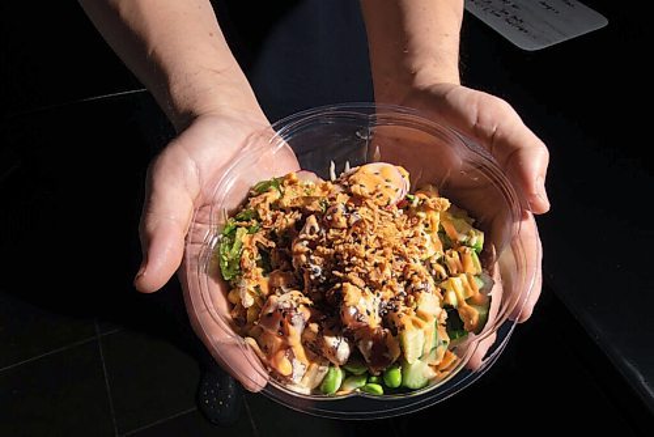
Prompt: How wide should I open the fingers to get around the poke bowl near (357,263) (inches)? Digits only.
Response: 6.5

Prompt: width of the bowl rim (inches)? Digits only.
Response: 7.1

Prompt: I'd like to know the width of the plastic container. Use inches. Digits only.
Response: 7.2

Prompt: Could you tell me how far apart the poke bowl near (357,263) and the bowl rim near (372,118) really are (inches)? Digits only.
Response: 4.8

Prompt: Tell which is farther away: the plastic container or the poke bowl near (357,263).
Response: plastic container

